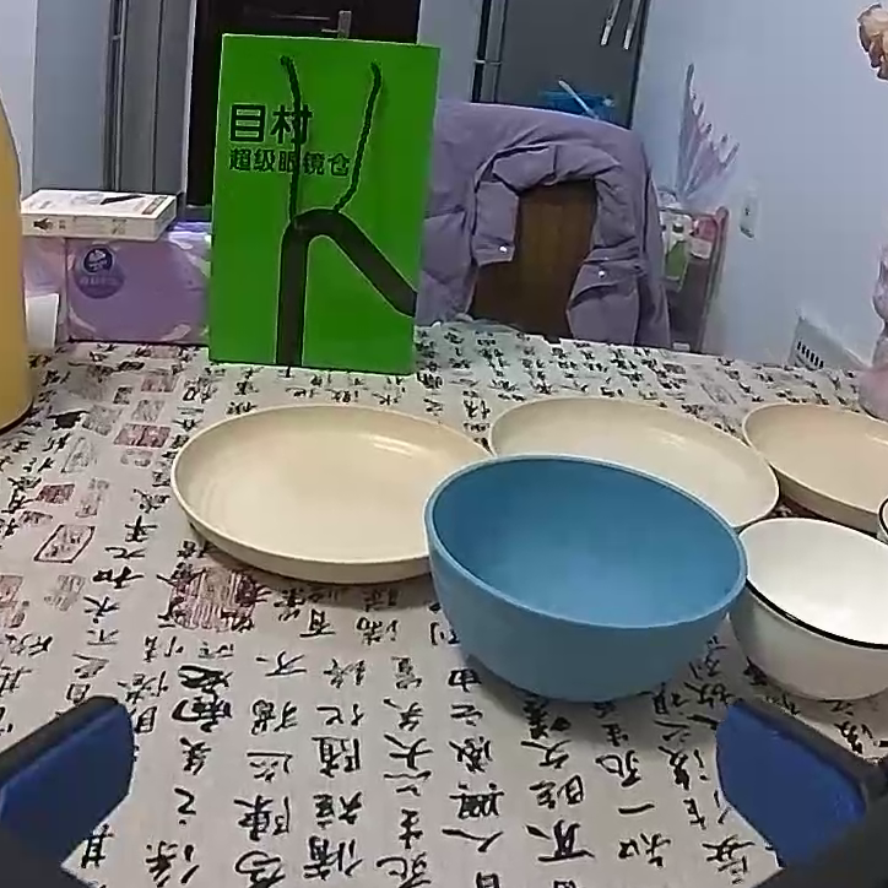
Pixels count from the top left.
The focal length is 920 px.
### To approach the blue bowl @ (x=585, y=579), should a gripper at the image's centre head left or right in the picture?
Right

### Should a planner that only sees the right half of the picture be able to grasp the blue bowl @ (x=585, y=579)?
Yes

